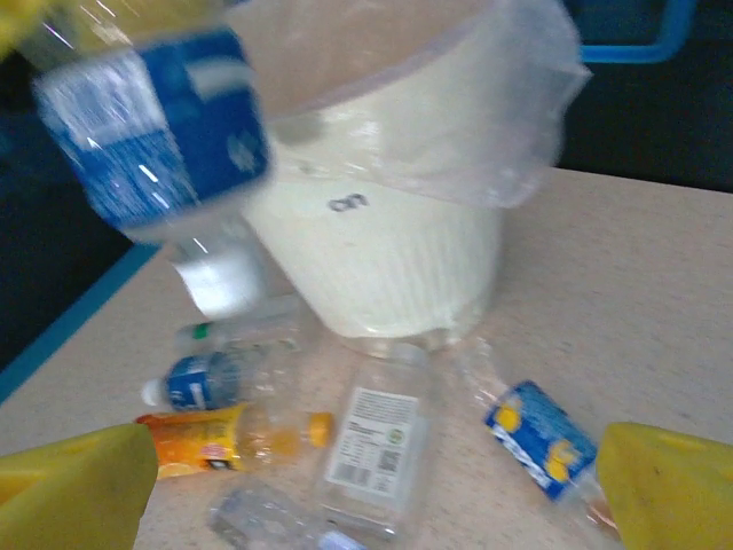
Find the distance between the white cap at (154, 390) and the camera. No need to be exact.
47 centimeters
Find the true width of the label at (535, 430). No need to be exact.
5 centimeters
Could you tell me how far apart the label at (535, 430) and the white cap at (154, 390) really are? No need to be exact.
38 centimeters
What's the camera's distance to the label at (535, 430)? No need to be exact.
34 centimeters
